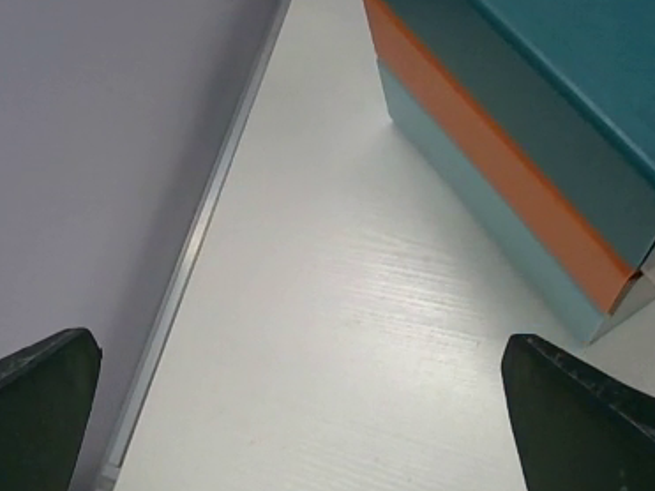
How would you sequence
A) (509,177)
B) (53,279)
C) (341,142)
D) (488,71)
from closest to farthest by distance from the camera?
(488,71)
(509,177)
(53,279)
(341,142)

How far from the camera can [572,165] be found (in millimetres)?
293

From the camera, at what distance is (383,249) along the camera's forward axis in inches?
20.02

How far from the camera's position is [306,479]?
457 mm

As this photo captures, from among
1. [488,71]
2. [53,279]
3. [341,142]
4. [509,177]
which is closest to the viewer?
[488,71]

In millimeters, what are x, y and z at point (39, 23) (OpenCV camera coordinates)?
(-166, -127, 398)

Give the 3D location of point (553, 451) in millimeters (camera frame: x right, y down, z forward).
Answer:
(39, 36, 118)

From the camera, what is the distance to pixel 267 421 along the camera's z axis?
479 mm

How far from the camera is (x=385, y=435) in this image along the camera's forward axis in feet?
1.50

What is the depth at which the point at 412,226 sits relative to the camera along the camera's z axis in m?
0.51

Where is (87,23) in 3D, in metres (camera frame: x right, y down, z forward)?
(-0.151, -0.139, 0.437)

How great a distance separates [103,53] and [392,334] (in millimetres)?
272

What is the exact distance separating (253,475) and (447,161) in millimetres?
252

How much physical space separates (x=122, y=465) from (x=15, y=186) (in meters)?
0.21

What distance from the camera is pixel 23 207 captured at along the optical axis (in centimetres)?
41.5

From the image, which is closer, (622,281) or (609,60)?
(609,60)

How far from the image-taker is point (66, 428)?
0.434 feet

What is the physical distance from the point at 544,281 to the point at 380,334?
0.12m

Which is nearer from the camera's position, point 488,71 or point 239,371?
point 488,71

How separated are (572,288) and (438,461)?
0.14 metres

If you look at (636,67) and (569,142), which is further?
(569,142)

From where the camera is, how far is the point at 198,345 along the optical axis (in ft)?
1.68

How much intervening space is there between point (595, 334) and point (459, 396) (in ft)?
0.31
